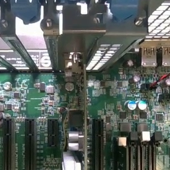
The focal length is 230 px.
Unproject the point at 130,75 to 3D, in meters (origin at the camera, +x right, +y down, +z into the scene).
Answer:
(0.042, -0.009, 0.218)

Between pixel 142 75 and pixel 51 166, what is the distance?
120mm

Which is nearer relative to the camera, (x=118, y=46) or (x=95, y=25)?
(x=95, y=25)

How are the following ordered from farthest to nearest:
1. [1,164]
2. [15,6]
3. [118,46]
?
[1,164]
[118,46]
[15,6]

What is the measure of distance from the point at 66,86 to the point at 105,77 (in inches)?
1.47

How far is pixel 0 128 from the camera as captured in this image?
20.0 cm

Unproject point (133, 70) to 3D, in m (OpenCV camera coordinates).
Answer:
(0.045, -0.013, 0.218)

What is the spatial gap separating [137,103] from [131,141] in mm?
35

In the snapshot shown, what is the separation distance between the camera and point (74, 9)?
0.103m

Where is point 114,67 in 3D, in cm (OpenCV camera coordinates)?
(2.7, -1.6, 21.8)

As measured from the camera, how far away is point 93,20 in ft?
0.339

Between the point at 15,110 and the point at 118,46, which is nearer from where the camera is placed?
the point at 118,46

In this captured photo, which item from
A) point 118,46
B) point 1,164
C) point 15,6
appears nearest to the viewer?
point 15,6

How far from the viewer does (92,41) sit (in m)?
0.116

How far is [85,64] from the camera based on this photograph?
164 mm

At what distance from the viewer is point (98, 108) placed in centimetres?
21.3

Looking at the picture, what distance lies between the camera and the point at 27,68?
0.657ft

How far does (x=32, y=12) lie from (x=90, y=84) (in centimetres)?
12.7

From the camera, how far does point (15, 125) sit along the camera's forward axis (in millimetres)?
203

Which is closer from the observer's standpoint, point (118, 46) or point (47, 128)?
point (118, 46)

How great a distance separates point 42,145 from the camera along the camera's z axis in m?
0.204

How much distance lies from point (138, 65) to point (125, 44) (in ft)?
0.309

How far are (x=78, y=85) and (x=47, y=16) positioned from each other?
4.45 inches
